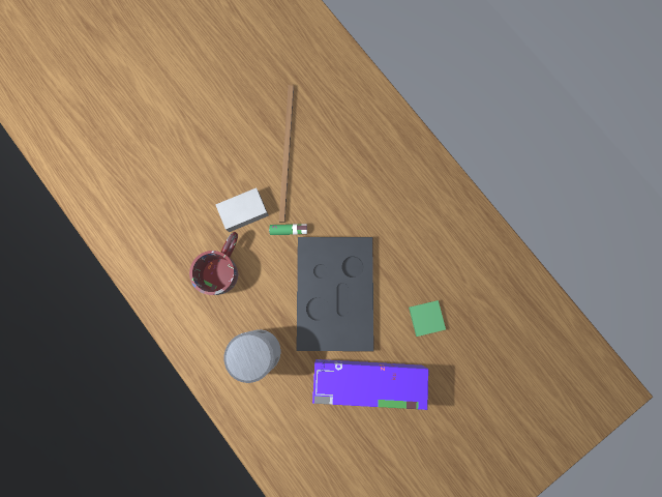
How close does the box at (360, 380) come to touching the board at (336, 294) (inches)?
0.6
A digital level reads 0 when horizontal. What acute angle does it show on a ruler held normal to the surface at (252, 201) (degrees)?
90
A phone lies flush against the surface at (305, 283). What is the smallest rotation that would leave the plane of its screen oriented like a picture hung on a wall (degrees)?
90
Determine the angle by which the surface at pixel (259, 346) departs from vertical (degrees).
89
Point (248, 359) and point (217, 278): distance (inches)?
7.2
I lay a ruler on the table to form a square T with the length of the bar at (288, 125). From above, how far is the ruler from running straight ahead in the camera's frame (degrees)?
87
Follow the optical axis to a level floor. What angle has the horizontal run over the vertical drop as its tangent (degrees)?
8
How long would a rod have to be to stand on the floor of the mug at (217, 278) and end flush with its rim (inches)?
2.1
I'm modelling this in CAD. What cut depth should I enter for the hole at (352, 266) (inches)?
0.3
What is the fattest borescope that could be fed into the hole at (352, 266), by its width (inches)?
1.5
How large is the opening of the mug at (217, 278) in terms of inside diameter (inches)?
2.5
